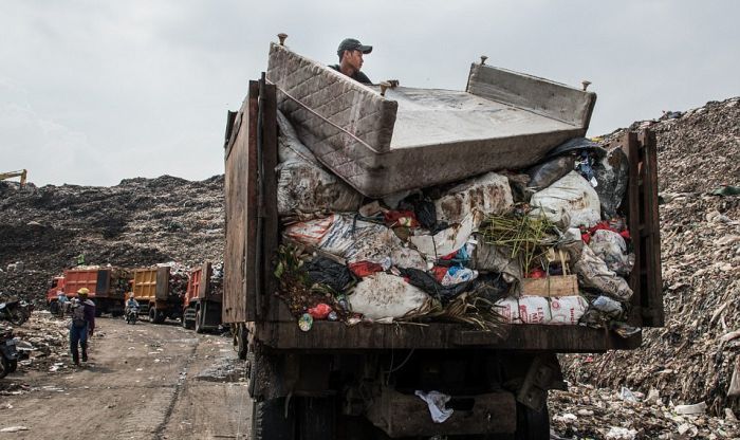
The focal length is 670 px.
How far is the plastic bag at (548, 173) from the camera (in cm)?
400.8
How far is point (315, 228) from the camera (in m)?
3.383
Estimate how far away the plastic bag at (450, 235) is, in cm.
356.4
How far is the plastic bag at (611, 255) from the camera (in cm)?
377.5
